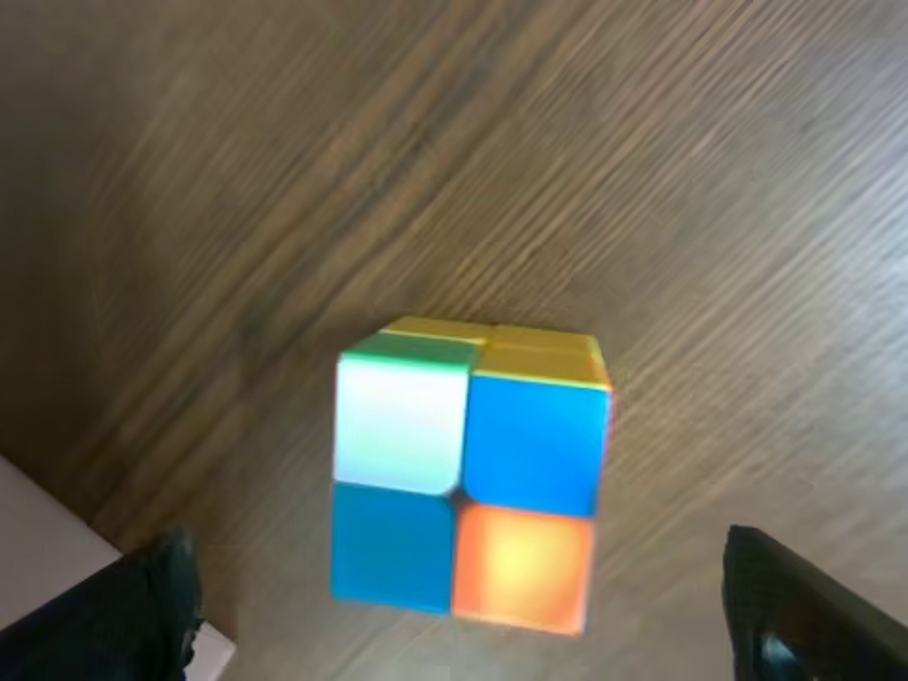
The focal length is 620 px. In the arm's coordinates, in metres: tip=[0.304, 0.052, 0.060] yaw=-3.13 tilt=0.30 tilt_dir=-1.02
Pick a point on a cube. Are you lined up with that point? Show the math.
Cube: at (394, 526)
Where the gripper would land: (460, 511)
Gap right in the picture ≈ -0.013 m
Gap up in the picture ≈ -0.004 m
Picture right, in the arm's axes = (cos(yaw), sin(yaw)) = (cos(-3.13), sin(-3.13)) = (-1.000, -0.012)
Picture up, in the arm's axes = (-sin(yaw), cos(yaw)) = (0.012, -1.000)
Move = gap right * picture right + gap up * picture up = -0.013 * (-1.000, -0.012) + (-0.004) * (0.012, -1.000) = (0.013, 0.004) m
New position = tip + move = (0.304, 0.052) + (0.013, 0.004) = (0.317, 0.056) m
Distance to move = sqrt(0.013^2 + 0.004^2) = 0.014 m
Lined up (within 0.02 m)? 0.014 < 0.02, so yes
